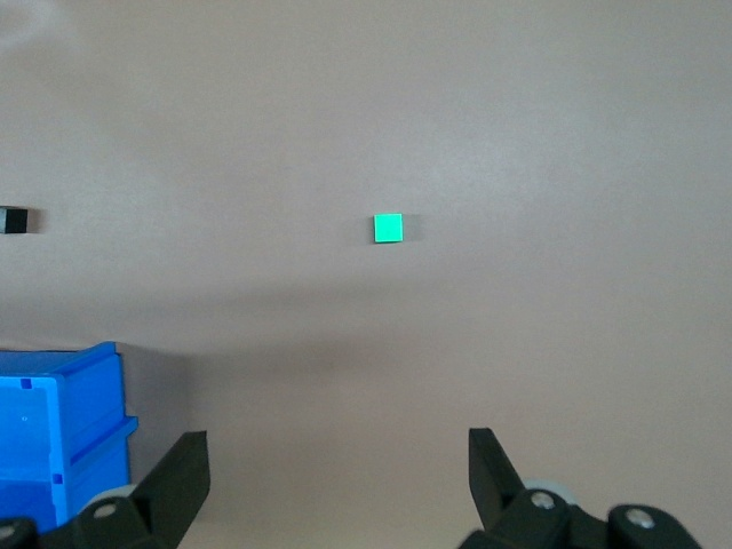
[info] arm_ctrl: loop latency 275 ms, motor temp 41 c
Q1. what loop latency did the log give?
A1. 275 ms

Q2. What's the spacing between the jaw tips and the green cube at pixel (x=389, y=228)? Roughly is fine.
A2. Around 425 millimeters

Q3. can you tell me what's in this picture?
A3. a robot gripper's two black fingers are over a plain greyish surface with a small green cube, a blue plastic bin on the left and a small dark block at the left edge.

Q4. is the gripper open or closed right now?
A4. it's open

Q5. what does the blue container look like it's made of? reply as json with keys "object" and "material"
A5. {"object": "blue container", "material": "plastic"}

